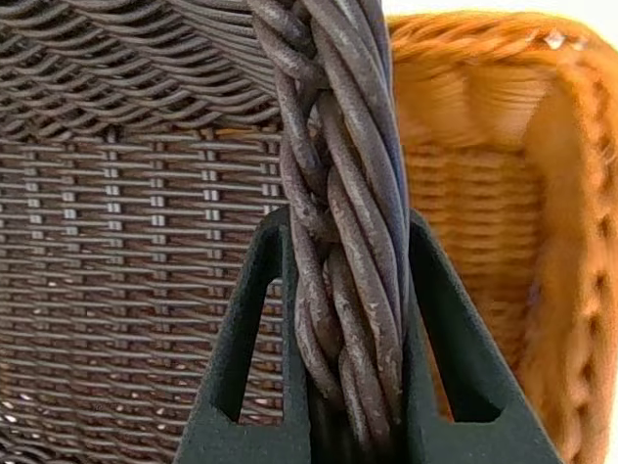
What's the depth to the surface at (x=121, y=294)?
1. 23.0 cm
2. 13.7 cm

1. 23.0 cm

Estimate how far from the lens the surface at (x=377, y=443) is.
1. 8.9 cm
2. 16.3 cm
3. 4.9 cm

1. 8.9 cm

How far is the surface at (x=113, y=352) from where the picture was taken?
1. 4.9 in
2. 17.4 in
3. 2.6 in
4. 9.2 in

4. 9.2 in

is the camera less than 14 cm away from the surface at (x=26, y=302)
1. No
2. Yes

1. No

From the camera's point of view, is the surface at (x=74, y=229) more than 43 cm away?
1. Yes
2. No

2. No

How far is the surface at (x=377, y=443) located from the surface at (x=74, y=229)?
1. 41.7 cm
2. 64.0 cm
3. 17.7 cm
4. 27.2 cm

3. 17.7 cm

